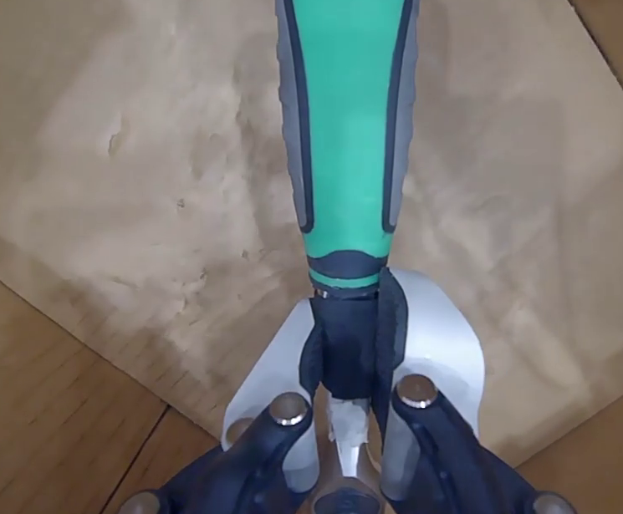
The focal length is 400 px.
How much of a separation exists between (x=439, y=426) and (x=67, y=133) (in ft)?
0.496

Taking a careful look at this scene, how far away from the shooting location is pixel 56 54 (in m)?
0.141

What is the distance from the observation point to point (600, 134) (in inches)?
5.22

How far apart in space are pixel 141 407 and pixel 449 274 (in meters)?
0.136

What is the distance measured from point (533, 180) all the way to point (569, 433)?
12.3 cm

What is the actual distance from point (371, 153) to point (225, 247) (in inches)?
3.71

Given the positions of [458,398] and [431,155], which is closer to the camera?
[458,398]

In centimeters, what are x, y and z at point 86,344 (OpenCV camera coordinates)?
(-9.2, 3.7, 17.4)

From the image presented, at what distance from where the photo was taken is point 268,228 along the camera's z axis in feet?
0.516

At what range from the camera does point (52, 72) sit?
0.143 metres

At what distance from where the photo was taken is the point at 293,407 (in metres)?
0.082

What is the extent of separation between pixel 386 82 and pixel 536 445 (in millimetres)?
184

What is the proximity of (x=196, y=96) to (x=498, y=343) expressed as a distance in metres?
0.150

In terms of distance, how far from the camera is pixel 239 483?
0.069 m

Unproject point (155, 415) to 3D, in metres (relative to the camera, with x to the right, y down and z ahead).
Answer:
(-0.065, 0.067, 0.173)

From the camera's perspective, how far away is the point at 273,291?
0.165m

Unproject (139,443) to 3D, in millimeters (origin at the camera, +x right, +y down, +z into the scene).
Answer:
(-66, 72, 159)

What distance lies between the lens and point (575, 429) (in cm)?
17.1

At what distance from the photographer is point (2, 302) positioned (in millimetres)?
161

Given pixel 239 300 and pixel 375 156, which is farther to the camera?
pixel 239 300
